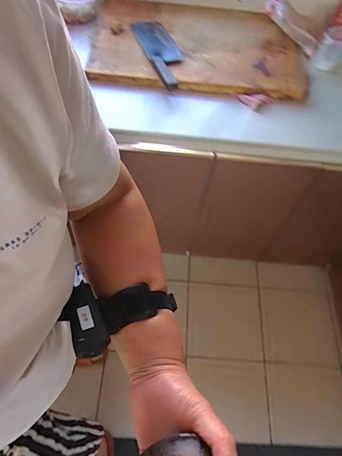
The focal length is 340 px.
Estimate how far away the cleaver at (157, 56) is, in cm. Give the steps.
Endpoints: (134, 22), (176, 87)
True size ≈ 20.9 cm
Size in pixels = √((176 - 134)² + (87 - 22)²) = 77 px
Depth = focal length × true size / size in pixels = 340 × 20.9 / 77 = 92.3 cm
